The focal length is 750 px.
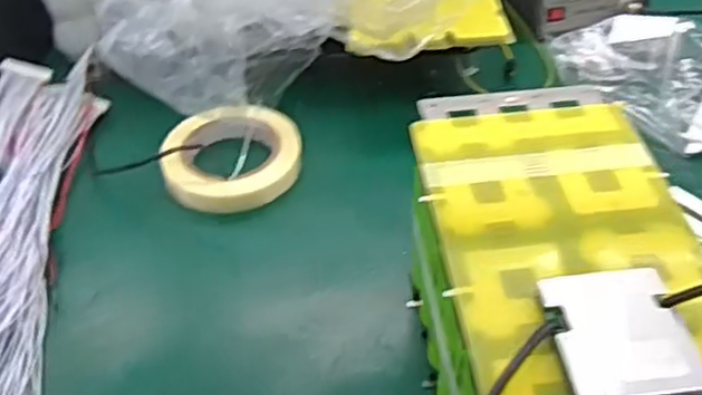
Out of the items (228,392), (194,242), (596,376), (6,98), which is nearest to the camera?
(596,376)

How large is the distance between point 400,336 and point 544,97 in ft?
0.628

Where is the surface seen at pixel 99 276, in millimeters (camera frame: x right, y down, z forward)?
(-194, 61, 585)

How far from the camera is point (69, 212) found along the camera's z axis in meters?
0.629

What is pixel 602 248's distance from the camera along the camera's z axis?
0.393 metres

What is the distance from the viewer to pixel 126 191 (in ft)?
2.155

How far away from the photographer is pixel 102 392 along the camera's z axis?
50.1 centimetres

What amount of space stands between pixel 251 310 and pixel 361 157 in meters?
0.191

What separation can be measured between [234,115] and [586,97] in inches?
12.01

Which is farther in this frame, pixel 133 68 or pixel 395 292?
pixel 133 68

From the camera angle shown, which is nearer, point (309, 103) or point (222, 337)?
point (222, 337)

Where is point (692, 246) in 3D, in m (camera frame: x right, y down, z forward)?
(0.182, 0.026, 0.391)

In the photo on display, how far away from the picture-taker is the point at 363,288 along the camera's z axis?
0.562 metres

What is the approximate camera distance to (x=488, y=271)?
38.6cm

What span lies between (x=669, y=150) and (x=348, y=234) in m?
0.293

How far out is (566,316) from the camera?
35.1cm

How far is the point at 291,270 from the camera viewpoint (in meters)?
0.583

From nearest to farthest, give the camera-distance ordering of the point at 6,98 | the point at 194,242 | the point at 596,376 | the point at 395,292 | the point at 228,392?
the point at 596,376 < the point at 228,392 < the point at 395,292 < the point at 194,242 < the point at 6,98

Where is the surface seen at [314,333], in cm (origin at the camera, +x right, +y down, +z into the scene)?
(-2.6, 9.6, 53.0)

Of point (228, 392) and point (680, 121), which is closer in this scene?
point (228, 392)

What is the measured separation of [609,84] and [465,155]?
32.0 cm

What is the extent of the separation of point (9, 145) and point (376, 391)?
398 mm

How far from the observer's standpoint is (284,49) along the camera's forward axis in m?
0.664
